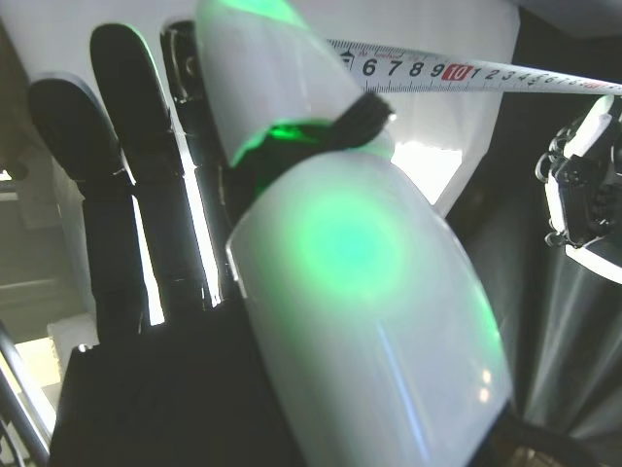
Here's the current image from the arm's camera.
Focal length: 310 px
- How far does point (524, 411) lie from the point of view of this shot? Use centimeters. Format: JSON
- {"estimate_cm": 77.2}
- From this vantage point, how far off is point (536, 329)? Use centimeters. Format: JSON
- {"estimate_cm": 71.5}
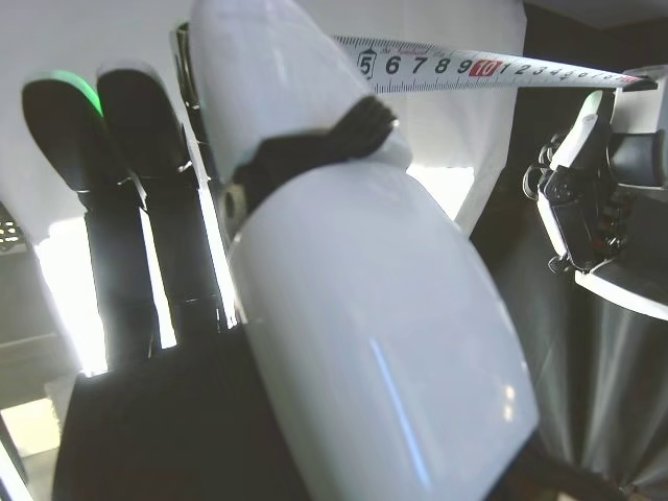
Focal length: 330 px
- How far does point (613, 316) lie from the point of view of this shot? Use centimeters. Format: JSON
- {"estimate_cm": 63.3}
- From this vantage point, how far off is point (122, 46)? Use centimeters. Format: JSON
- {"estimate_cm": 25.7}
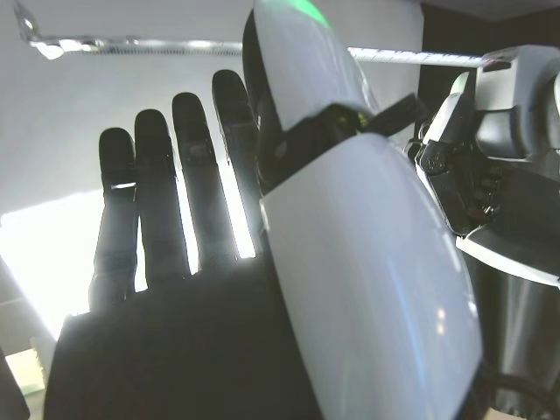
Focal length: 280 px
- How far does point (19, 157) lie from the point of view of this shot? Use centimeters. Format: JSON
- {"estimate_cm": 25.9}
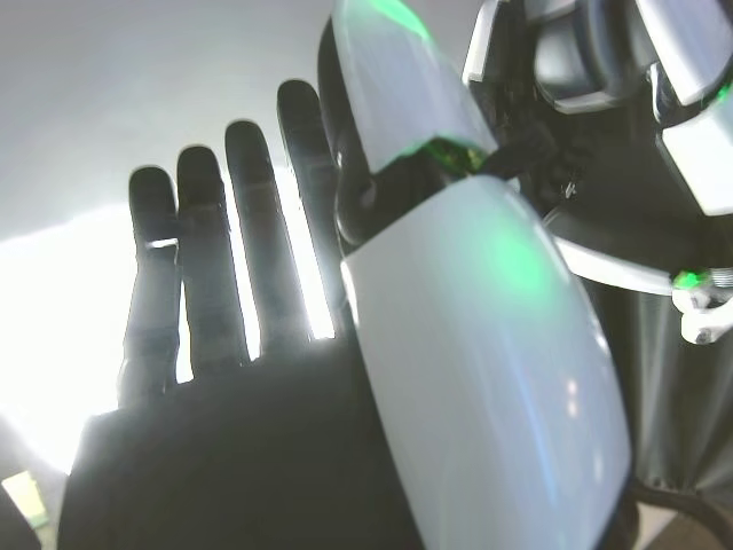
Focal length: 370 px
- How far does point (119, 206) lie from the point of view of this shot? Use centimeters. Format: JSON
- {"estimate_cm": 31.2}
